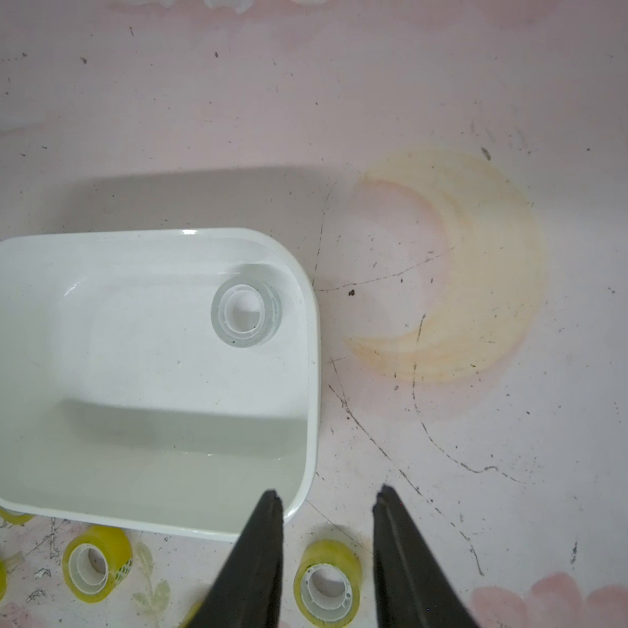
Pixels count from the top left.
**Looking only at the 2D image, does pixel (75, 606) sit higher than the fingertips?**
No.

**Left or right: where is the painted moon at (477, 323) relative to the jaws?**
Hmm, right.

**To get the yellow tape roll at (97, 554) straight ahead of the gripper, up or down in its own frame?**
You'd move down.

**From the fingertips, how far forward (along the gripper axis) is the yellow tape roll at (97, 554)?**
4.3 inches or so.

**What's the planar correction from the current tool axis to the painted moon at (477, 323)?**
It's 4.0 inches right and 1.0 inches down in the gripper's frame.

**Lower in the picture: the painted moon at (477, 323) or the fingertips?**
The fingertips are lower in the picture.

